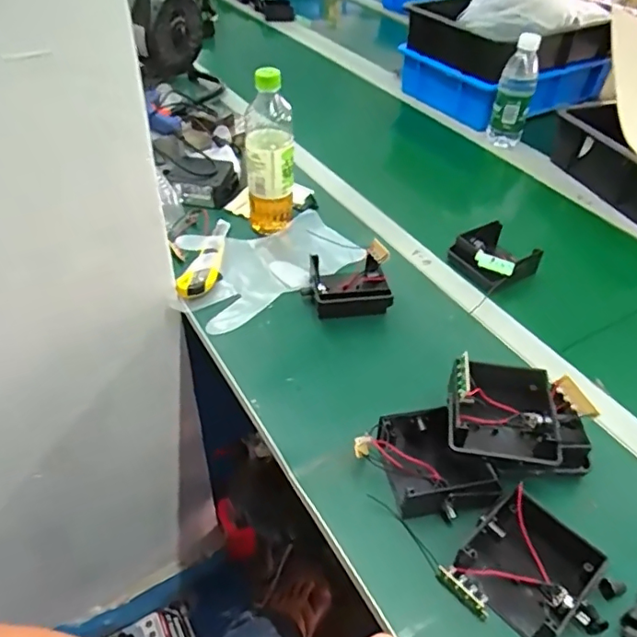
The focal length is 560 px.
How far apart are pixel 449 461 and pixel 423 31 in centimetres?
93.2

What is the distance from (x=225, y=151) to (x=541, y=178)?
1.941 feet

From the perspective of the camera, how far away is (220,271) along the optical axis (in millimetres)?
736

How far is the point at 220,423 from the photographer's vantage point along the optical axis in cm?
83.2

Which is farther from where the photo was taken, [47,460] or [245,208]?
[245,208]

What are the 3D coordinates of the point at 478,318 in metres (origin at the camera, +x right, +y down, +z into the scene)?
(0.196, -0.001, 0.682)

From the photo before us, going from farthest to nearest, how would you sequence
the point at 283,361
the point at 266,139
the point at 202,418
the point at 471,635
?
the point at 202,418 > the point at 266,139 > the point at 283,361 > the point at 471,635

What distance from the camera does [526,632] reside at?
0.423 m

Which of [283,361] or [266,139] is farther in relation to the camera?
[266,139]

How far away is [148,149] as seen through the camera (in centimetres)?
56.9

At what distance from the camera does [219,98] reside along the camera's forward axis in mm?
1198

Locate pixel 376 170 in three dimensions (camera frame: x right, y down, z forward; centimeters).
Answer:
(15.3, -38.6, 145.6)

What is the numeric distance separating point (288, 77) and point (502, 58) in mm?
788

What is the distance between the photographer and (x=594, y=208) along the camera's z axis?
87.9cm

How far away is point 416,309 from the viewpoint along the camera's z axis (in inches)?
26.85

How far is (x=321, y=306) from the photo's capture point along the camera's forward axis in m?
0.656

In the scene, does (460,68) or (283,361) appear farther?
(460,68)

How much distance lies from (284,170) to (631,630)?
598mm

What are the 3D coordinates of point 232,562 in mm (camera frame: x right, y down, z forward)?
(-165, 469, 1068)

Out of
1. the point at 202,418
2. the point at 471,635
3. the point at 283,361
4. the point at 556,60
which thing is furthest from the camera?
the point at 556,60

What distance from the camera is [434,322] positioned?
2.241 ft

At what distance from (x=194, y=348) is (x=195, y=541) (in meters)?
0.521

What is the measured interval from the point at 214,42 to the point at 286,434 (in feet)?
4.453
